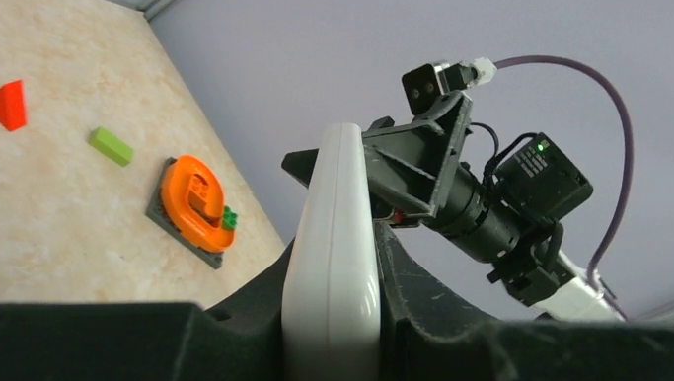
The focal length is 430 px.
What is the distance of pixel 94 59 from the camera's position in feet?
1.971

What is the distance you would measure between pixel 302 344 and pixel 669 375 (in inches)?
2.09

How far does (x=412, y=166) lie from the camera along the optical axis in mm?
295

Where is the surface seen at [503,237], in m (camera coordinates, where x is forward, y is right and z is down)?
(0.364, 0.144, 0.040)

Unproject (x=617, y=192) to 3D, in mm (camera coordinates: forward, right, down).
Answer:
(760, 511, 4)

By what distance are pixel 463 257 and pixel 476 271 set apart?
0.039 meters

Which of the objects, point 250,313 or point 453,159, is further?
point 453,159

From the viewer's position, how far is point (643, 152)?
0.743 m

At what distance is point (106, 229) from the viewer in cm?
46.7

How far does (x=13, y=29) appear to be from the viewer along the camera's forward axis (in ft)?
1.624

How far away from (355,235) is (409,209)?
20.3 cm

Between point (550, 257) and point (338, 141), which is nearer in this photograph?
point (338, 141)

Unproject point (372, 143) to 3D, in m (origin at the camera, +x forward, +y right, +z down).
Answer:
(0.288, 0.024, -0.032)

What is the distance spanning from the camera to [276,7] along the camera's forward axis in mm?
816

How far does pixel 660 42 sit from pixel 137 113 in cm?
86.6

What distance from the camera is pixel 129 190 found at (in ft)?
1.742

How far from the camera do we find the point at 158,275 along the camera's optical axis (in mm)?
499

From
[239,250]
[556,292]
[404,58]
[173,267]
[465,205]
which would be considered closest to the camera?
[465,205]

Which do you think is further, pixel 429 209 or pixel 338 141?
pixel 429 209

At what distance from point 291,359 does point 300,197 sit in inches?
31.33

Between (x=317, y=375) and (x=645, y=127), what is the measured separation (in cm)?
87.2

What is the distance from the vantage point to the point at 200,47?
2.816 feet

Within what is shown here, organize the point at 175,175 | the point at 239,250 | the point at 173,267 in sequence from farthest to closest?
1. the point at 239,250
2. the point at 175,175
3. the point at 173,267
